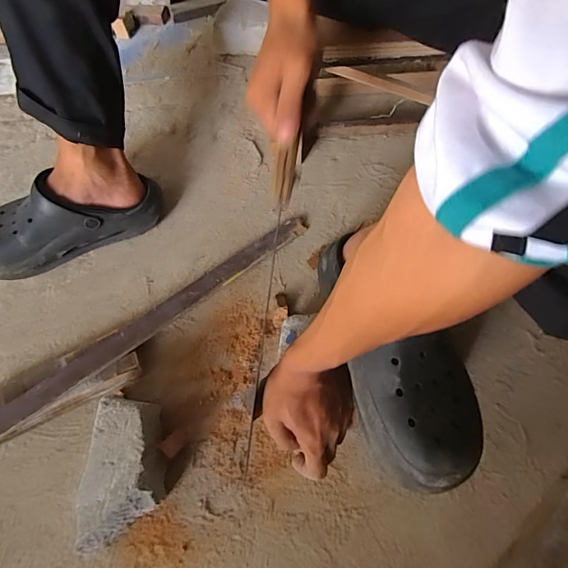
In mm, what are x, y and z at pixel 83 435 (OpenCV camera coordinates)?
(-257, 192, 493)

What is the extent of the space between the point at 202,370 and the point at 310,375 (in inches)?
7.71

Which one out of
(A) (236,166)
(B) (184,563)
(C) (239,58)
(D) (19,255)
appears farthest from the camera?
(C) (239,58)

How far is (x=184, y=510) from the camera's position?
0.466 meters

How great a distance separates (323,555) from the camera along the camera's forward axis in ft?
1.487

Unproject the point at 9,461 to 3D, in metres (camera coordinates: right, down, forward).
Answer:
(-0.342, 0.219, 0.480)

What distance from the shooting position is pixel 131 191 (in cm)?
53.8

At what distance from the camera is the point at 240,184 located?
0.626 m

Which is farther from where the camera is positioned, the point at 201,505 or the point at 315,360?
the point at 201,505

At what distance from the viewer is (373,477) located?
0.477m

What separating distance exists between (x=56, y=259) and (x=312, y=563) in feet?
1.696

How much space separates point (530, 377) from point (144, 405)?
0.488 m

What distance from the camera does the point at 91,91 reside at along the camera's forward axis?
1.502 feet

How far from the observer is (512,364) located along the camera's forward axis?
53.0 centimetres

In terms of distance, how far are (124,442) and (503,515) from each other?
1.427 ft

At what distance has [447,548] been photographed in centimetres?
45.5

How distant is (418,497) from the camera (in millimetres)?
469

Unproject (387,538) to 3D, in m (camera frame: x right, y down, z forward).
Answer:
(0.116, 0.286, 0.458)

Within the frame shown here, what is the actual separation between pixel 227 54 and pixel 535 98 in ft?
2.393

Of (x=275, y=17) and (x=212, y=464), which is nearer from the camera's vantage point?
(x=275, y=17)

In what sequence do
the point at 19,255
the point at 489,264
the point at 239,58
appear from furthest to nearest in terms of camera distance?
the point at 239,58
the point at 19,255
the point at 489,264

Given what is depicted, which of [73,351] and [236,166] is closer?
[73,351]

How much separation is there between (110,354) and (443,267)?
1.453 ft
